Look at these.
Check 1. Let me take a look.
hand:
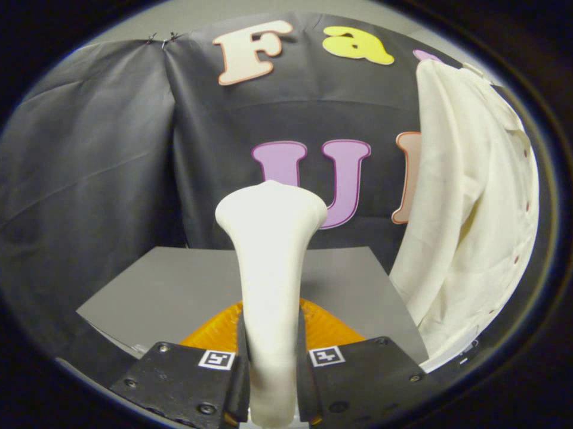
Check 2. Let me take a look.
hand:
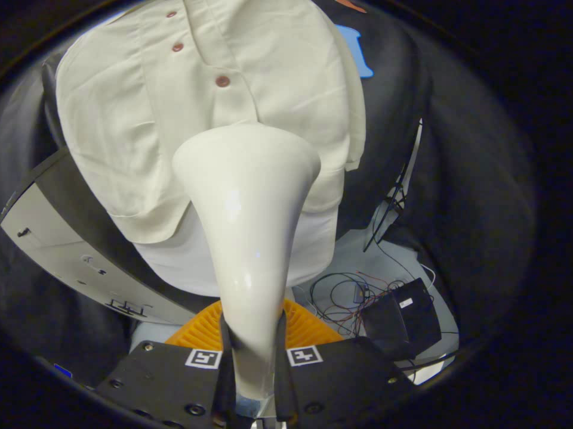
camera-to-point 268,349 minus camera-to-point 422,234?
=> Close to -33.1 inches.
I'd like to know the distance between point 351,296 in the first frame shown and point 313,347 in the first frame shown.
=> That's roughly 7.7 inches.
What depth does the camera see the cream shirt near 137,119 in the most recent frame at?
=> 6.1 inches, roughly.
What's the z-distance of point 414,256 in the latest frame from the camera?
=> Somewhere near 49.9 inches.
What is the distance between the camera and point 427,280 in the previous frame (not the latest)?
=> I'd estimate 7.5 inches.
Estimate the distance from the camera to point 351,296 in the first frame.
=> That's 9.5 inches.
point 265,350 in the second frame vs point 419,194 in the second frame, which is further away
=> It's point 419,194 in the second frame.
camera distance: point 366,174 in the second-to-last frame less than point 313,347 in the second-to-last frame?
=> No.
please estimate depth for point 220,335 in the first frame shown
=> It's roughly 3.2 inches from the lens.
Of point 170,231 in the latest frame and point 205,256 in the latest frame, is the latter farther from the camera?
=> Yes.
